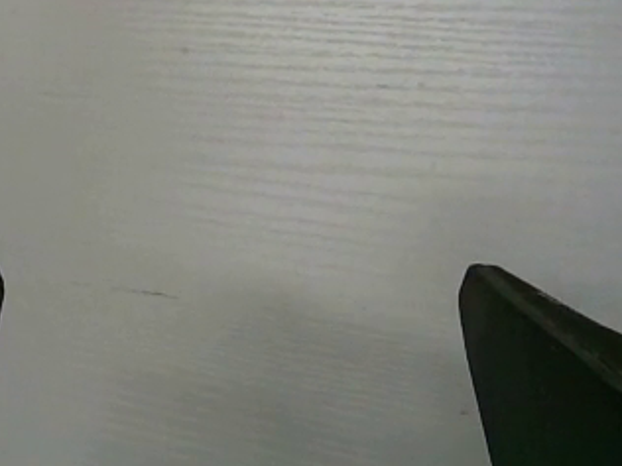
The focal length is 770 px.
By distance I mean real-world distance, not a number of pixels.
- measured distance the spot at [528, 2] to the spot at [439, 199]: 2.6 inches.
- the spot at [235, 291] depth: 9.9 inches.
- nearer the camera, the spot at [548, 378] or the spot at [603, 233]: The spot at [548, 378].
